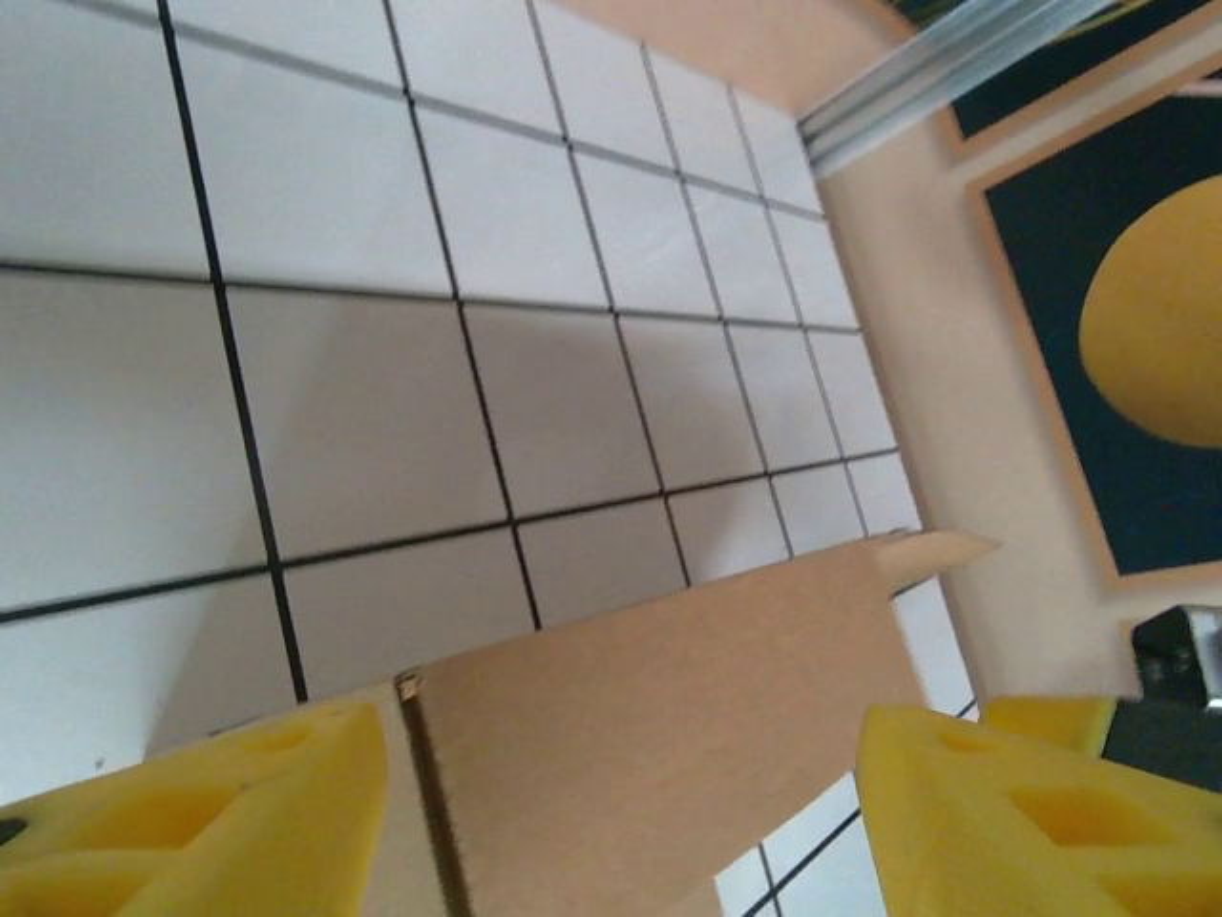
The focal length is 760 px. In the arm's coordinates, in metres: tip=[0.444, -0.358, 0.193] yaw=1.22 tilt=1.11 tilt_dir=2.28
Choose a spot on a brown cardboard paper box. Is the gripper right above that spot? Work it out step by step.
Brown cardboard paper box: pixel (587, 765)
Where the gripper would land: (475, 750)
Error right in the image ≈ 0.022 m
Error up in the image ≈ -0.002 m
Image right, in the arm's axes = (cos(yaw), sin(yaw)) = (cos(1.22), sin(1.22)) = (0.344, 0.939)
Image up, in the arm's axes = (-sin(yaw), cos(yaw)) = (-0.939, 0.344)
Move = error right · image right + error up · image up = 0.022 · (0.344, 0.939) + (-0.002) · (-0.939, 0.344) = (0.009, 0.020) m
Goal = tip + move = (0.444, -0.358) + (0.009, 0.020) = (0.453, -0.338) m
Length of the move = √(0.009² + 0.020²) = 0.022 m
Lined up (within 0.02 m)? 0.022 ≥ 0.02, so no
